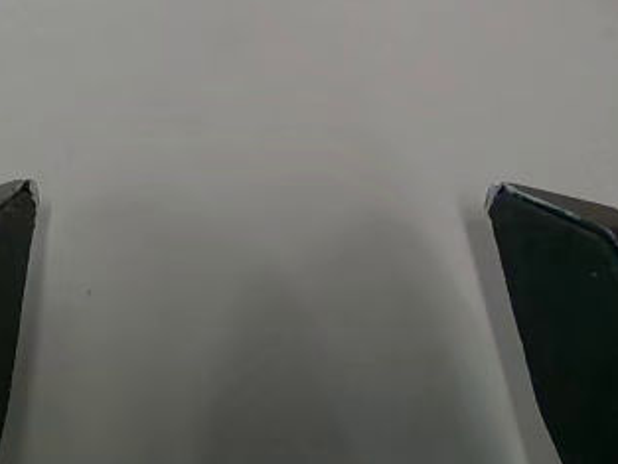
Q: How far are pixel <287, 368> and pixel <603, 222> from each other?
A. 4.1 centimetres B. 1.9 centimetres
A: A
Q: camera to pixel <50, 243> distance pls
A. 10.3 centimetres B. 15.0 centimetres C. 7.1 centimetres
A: A
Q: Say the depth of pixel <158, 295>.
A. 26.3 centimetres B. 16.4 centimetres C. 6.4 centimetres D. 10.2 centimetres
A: D
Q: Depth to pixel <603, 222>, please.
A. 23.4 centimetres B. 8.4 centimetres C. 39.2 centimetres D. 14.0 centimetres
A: B
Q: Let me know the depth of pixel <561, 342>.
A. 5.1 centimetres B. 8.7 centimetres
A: B
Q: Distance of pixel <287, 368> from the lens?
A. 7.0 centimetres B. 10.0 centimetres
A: B
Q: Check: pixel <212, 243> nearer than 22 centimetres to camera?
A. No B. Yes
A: B
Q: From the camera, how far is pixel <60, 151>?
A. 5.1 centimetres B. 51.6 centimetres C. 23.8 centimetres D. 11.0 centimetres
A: D
